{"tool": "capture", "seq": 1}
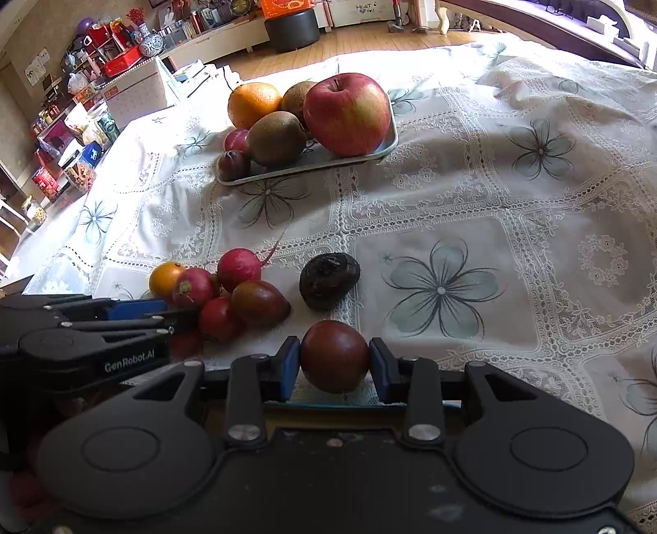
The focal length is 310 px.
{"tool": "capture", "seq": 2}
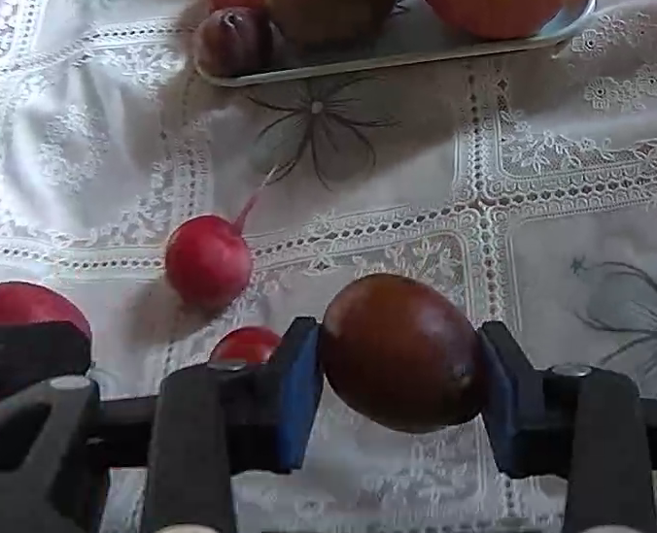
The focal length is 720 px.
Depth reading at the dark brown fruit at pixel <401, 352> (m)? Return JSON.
{"result_m": 0.13}
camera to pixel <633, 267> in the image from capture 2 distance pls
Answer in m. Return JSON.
{"result_m": 0.25}
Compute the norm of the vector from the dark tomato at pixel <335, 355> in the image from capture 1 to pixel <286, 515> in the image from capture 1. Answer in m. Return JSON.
{"result_m": 0.09}
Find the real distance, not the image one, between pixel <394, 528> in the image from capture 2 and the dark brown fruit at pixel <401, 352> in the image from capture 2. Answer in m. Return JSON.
{"result_m": 0.12}
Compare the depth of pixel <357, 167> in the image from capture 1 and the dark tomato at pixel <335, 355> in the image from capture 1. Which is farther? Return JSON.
{"result": "pixel <357, 167> in the image from capture 1"}
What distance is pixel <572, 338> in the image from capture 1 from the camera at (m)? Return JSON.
{"result_m": 0.15}
